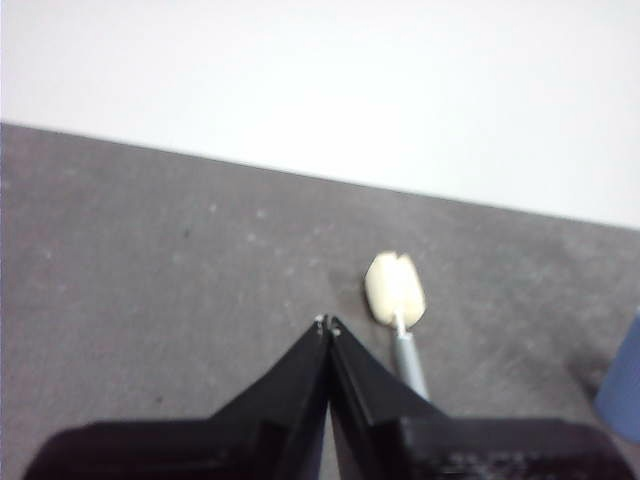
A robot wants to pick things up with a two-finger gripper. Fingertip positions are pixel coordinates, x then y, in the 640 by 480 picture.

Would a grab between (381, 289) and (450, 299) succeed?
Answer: No

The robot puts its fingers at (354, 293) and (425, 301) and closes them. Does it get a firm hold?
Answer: Yes

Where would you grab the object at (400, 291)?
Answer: [[361, 299], [426, 309]]

